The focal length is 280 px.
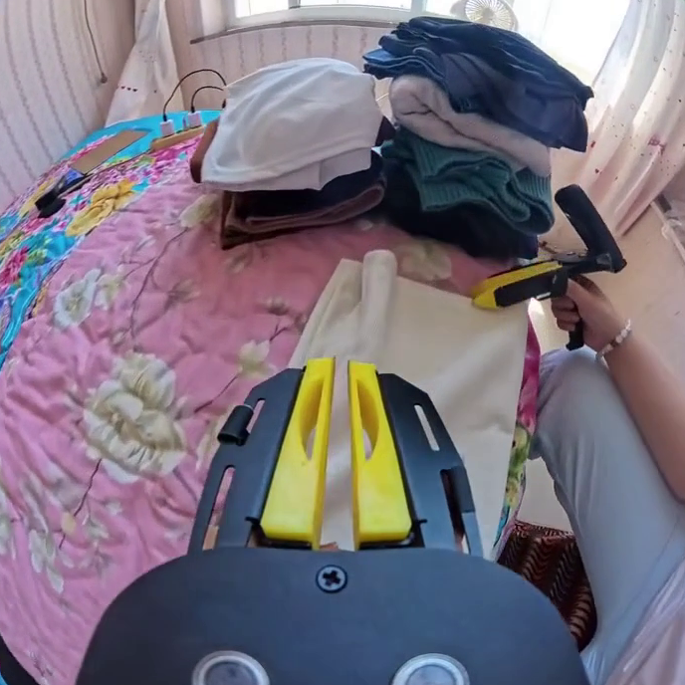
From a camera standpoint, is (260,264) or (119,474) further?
(260,264)

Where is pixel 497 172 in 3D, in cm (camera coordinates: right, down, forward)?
(21.8, -24.4, 32.2)

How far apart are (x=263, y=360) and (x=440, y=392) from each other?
212mm

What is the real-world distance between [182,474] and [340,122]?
46.9 centimetres

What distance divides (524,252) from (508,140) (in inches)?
7.65

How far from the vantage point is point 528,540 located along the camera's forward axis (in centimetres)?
43.9

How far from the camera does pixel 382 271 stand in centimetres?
36.4

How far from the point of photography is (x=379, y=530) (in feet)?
0.19

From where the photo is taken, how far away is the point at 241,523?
5.8 cm

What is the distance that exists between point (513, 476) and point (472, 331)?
0.661 ft

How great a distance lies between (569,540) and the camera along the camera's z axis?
350 mm

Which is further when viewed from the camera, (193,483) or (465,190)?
(465,190)

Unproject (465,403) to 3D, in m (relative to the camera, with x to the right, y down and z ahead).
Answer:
(0.147, 0.072, 0.309)

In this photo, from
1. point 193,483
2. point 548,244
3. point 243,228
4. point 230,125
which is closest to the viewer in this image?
point 193,483

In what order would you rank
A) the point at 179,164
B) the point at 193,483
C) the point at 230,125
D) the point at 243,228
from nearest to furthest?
the point at 193,483, the point at 230,125, the point at 243,228, the point at 179,164

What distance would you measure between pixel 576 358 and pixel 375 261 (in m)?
0.34

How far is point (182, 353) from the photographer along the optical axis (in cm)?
33.3

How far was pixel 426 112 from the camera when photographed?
0.992ft

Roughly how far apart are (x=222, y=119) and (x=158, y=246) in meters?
0.24

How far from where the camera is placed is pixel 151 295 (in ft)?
1.22

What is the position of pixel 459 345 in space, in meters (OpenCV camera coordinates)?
(0.150, 0.003, 0.341)

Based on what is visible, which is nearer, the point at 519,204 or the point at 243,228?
the point at 519,204

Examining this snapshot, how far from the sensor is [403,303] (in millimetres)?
366
